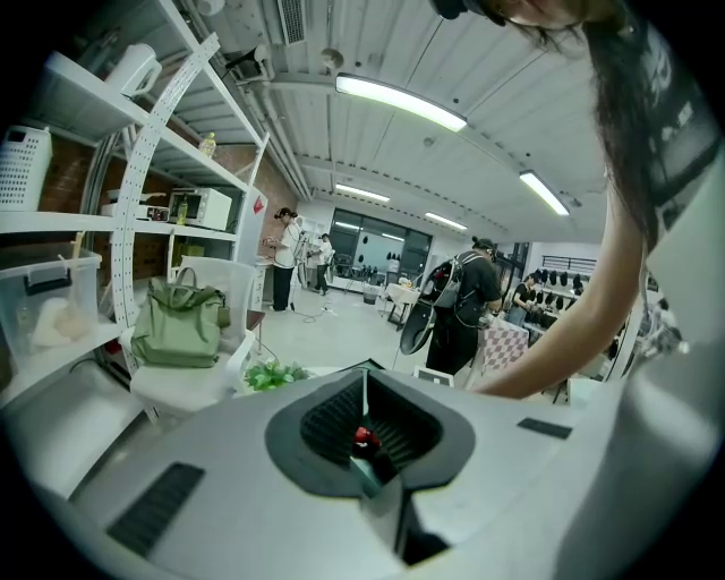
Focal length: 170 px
> Estimate the camera's range to the surface at column 415, row 162. Measure in centimetres.
I'd say 240cm.
> Checking: how far is the surface at column 334, row 203 from my camera right now? Measure in centimetres.
Looks like 416cm.
> What's the z-distance of the surface at column 453, row 202 from the camera? Measure in centimetres.
Looks like 337cm.
> At what distance from the camera does the surface at column 266, row 305 appear? Measure in centimetres.
Close to 250cm.
> In this picture, how far from the camera is the surface at column 290, row 229? Measure in centimetres.
It's about 230cm away.
> What's the distance to the surface at column 458, row 299 from the camera position? Measure in centimetres.
118cm or so.
> What depth does the camera see the surface at column 438, row 214 at? Measure in centimetres.
384cm or so.
> If you measured straight from the surface at column 438, row 214 to the surface at column 415, row 162 with a ruler, what would you get? Measure in centimetres.
Roughly 177cm.
